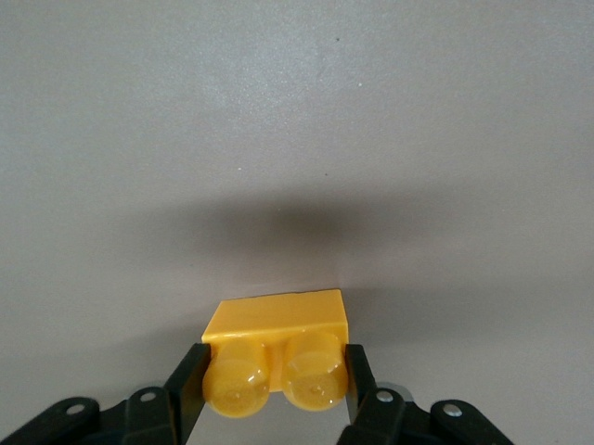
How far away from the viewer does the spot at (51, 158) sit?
about 169 millimeters
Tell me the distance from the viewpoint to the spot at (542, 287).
about 189 millimeters
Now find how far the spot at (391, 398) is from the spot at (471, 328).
about 104 millimeters
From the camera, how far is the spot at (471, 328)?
about 193 millimeters
